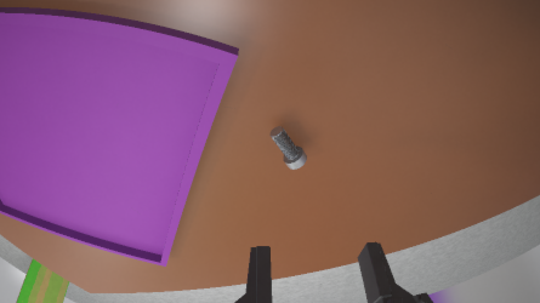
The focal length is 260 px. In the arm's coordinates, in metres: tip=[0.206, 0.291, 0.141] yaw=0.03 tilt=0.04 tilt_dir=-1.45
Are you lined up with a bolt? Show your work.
Bolt: pixel (288, 148)
Where the gripper would land: (296, 141)
Error right in the image: about -0.008 m
Error up in the image: about 0.004 m
Image right, in the arm's axes = (cos(yaw), sin(yaw)) = (cos(0.03), sin(0.03)) = (1.000, 0.030)
Image up, in the arm's axes = (-sin(yaw), cos(yaw)) = (-0.030, 1.000)
Move = error right * image right + error up * image up = -0.008 * (1.000, 0.030) + 0.004 * (-0.030, 1.000) = (-0.008, 0.004) m
Goal = tip + move = (0.206, 0.291) + (-0.008, 0.004) = (0.198, 0.295) m
Length of the move = sqrt((-0.008)^2 + 0.004^2) = 0.009 m
Lined up (within 0.02 m)? 0.009 < 0.02, so yes
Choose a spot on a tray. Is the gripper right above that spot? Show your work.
Tray: pixel (83, 119)
Where the gripper would land: (296, 141)
Error right in the image: about -0.151 m
Error up in the image: about 0.028 m
Image right, in the arm's axes = (cos(yaw), sin(yaw)) = (cos(0.03), sin(0.03)) = (1.000, 0.030)
Image up, in the arm's axes = (-sin(yaw), cos(yaw)) = (-0.030, 1.000)
Move = error right * image right + error up * image up = -0.151 * (1.000, 0.030) + 0.028 * (-0.030, 1.000) = (-0.152, 0.023) m
Goal = tip + move = (0.206, 0.291) + (-0.152, 0.023) = (0.054, 0.314) m
Length of the move = sqrt((-0.152)^2 + 0.023^2) = 0.154 m
Lined up (within 0.02 m)? 0.154 >= 0.02, so no
